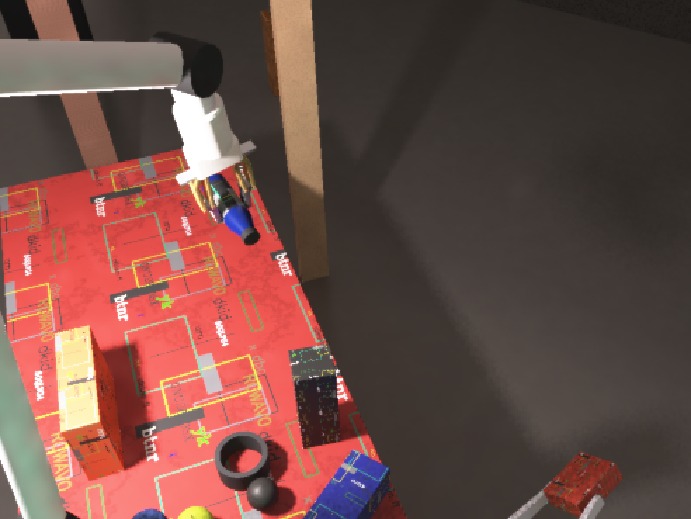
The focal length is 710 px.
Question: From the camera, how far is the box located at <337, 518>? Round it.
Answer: 45 inches.

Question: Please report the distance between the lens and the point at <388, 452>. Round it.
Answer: 79 inches.

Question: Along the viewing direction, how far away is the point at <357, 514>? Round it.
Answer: 45 inches.

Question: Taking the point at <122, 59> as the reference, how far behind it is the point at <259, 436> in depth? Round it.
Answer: 17 inches.

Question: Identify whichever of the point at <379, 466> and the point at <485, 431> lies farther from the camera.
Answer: The point at <485, 431>.

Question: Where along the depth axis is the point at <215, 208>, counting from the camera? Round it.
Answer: 47 inches.

